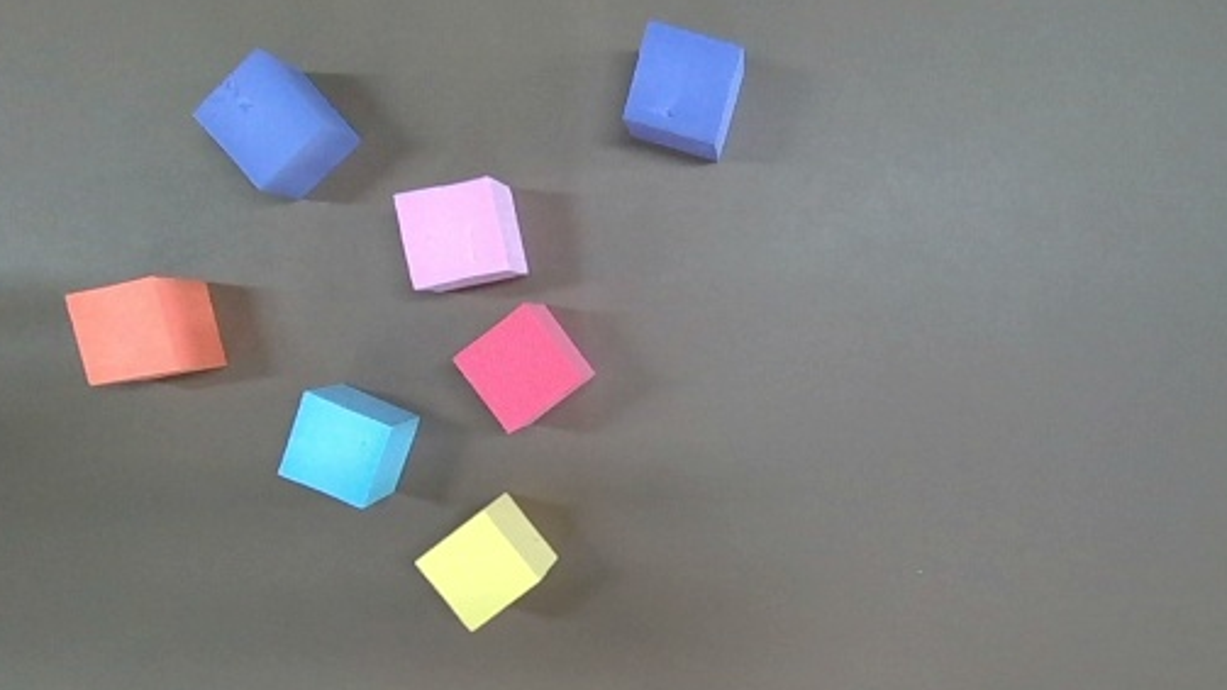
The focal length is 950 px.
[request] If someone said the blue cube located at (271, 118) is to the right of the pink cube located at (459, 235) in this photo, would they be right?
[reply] no
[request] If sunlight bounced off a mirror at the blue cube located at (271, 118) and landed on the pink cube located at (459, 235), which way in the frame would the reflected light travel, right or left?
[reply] right
